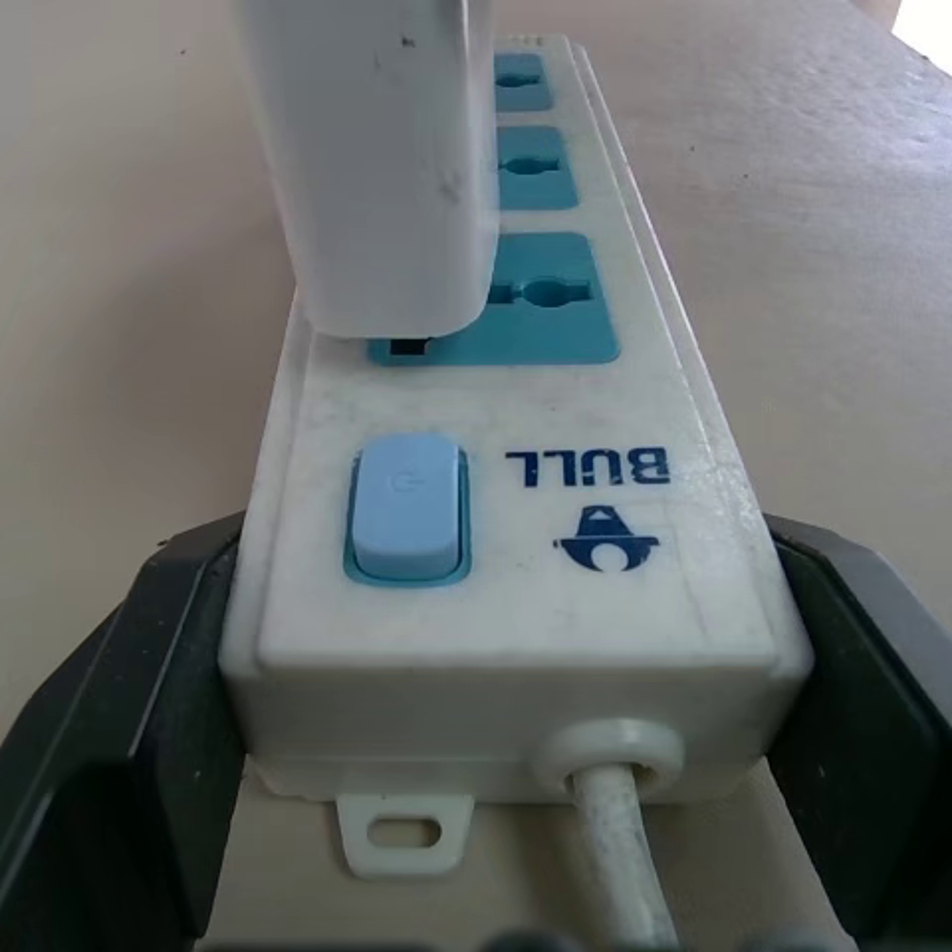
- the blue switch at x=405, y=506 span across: 1.1 cm.
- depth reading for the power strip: 7.5 cm.
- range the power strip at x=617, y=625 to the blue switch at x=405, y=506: 2.4 cm.
